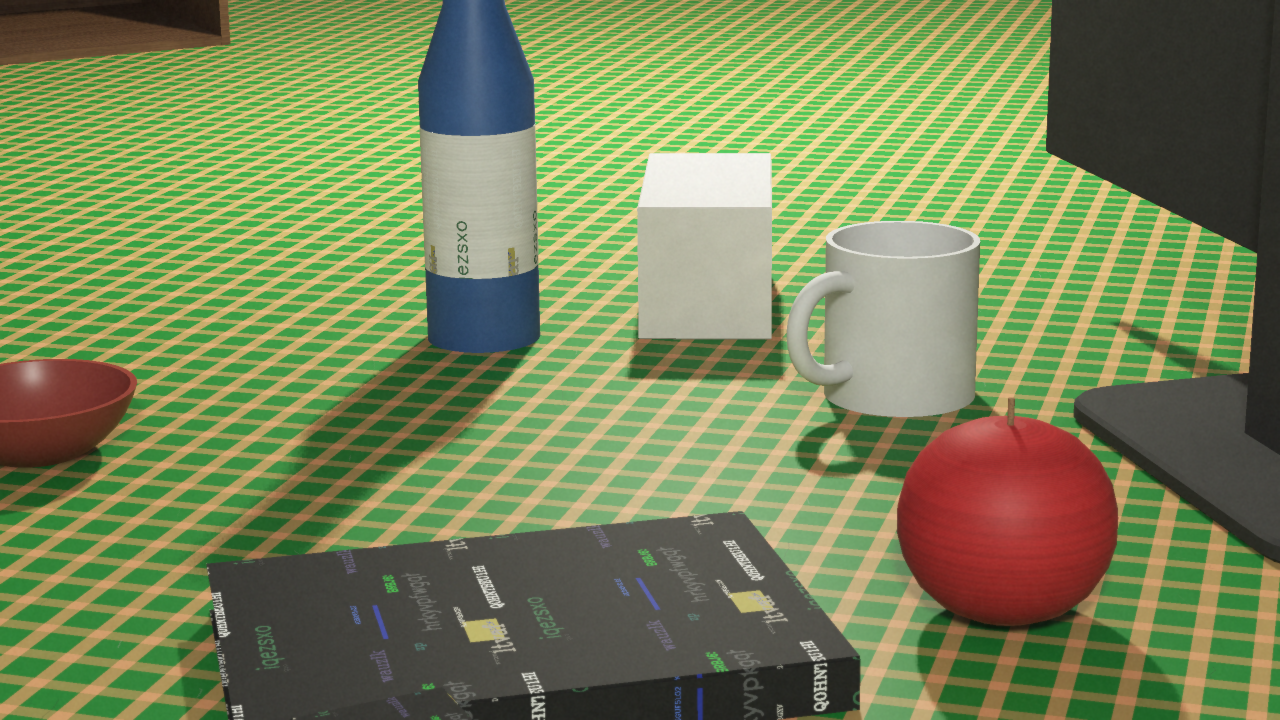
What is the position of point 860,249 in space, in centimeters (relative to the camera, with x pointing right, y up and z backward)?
(10.9, 5.5, -114.5)

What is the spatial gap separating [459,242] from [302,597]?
0.375 meters

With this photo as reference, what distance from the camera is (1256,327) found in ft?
3.362

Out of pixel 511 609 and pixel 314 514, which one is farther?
pixel 314 514

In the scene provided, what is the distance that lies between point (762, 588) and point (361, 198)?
0.760 m

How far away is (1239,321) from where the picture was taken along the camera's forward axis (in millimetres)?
1249

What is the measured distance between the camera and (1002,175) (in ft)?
5.237

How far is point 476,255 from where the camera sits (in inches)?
46.95

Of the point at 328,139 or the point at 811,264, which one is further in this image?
the point at 328,139

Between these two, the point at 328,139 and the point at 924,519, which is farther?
the point at 328,139

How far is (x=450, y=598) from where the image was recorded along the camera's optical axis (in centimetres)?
84.6

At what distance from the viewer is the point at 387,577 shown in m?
0.865

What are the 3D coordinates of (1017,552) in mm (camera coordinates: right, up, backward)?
(135, -69, -826)

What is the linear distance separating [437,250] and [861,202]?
411 mm

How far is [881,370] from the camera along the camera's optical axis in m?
1.096

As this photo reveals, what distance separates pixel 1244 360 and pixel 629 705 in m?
0.523

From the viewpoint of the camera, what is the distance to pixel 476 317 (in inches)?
47.34
